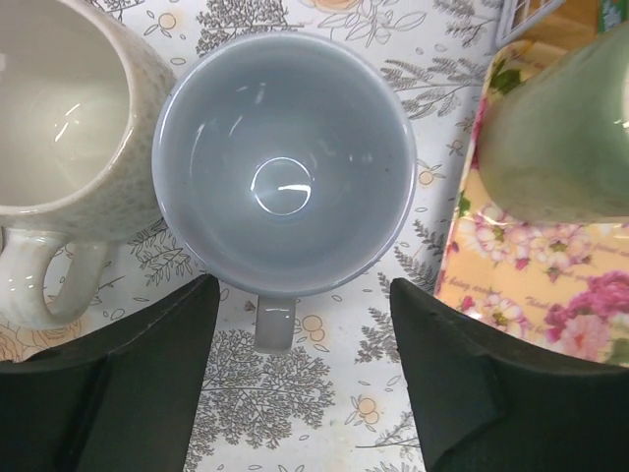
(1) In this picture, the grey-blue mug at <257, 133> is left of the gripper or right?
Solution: left
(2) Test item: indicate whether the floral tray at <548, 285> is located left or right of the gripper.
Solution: right
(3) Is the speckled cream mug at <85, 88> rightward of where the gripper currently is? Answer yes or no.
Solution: no
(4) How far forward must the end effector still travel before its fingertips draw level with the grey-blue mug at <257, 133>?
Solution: 2.2 inches
